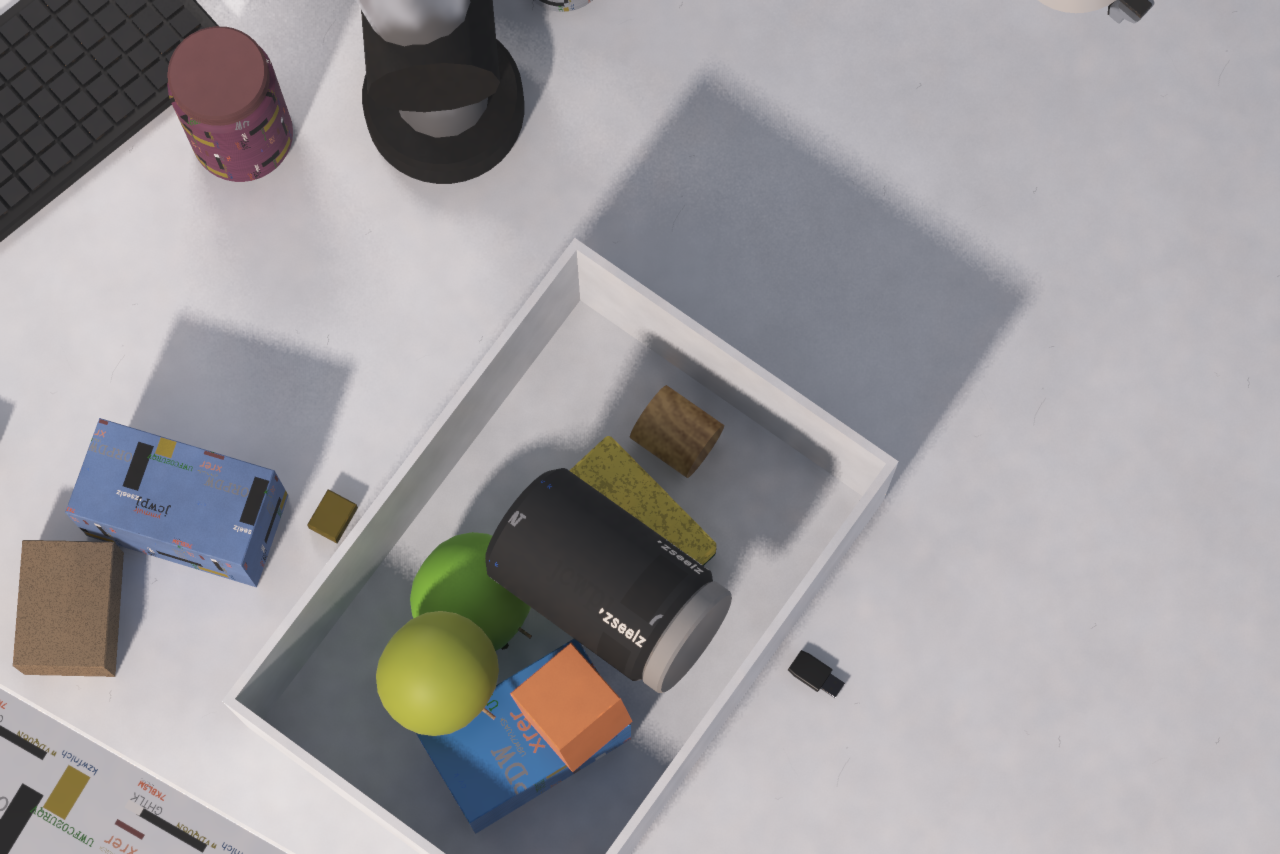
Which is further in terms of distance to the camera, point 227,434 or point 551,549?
point 227,434

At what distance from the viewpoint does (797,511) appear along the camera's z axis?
192.3cm

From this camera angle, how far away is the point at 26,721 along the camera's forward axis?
2.74m

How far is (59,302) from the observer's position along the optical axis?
6.439 ft

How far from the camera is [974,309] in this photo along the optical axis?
1.96 m

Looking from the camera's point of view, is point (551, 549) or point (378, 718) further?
point (378, 718)

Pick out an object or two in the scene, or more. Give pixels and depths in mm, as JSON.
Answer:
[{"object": "jar", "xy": [607, 579], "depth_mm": 1751}, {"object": "box", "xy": [177, 502], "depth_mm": 1848}]

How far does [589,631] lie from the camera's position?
176.3 cm

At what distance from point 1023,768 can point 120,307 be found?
0.70 m

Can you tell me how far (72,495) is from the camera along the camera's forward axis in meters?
1.85

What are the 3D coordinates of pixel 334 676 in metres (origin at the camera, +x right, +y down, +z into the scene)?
(-0.207, 0.169, 1.895)

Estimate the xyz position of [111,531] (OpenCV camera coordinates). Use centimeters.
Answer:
(-35.3, 7.0, 186.5)

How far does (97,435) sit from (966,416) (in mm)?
594

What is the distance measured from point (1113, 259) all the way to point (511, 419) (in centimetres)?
43.9

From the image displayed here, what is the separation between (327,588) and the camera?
1814 mm

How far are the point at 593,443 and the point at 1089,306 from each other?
0.36 metres

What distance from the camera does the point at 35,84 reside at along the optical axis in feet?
6.51
